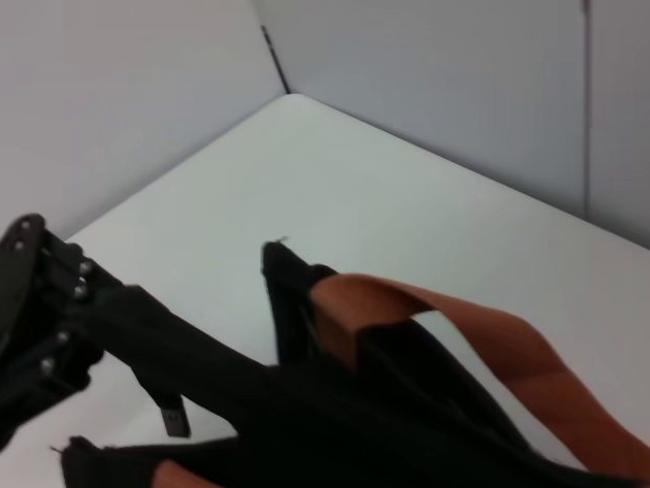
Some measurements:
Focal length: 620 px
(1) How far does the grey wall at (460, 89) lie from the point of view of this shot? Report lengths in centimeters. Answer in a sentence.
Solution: The grey wall at (460, 89) has a depth from the camera of 51.8 cm.
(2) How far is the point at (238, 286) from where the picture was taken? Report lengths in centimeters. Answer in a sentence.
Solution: The point at (238, 286) has a depth from the camera of 54.1 cm.
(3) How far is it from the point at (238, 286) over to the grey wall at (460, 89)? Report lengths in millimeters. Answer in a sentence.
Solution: A straight line from the point at (238, 286) to the grey wall at (460, 89) would be 250 mm long.
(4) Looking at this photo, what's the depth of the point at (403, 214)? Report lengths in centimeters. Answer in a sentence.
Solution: The estimated depth of the point at (403, 214) from the camera is 54.4 cm.
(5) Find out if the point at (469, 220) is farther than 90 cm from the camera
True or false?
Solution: false
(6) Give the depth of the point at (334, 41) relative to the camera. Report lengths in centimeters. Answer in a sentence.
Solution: The estimated depth of the point at (334, 41) from the camera is 62.1 cm.
